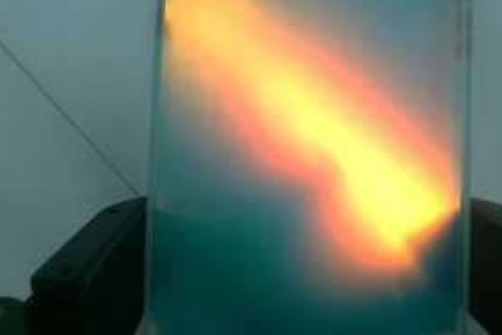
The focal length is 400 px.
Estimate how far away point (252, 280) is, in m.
0.081
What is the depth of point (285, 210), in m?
0.083
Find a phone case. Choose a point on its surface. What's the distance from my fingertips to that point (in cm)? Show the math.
Where the fingertips would meet: at (297, 225), depth ~ 11.2 cm
Phone case: at (308, 229), depth ~ 8.2 cm
Forward = object depth - fingertip depth = 8.2 - 11.2 = -3.0 cm
Right of the fingertips ~ 0.0 cm
Down from the fingertips ~ -0.1 cm
Total distance = sqrt(forward**2 + right**2 + down**2) = sqrt((-3.0)**2 + 0.0**2 + (-0.1)**2) = 3.0 cm
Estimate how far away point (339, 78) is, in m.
0.085
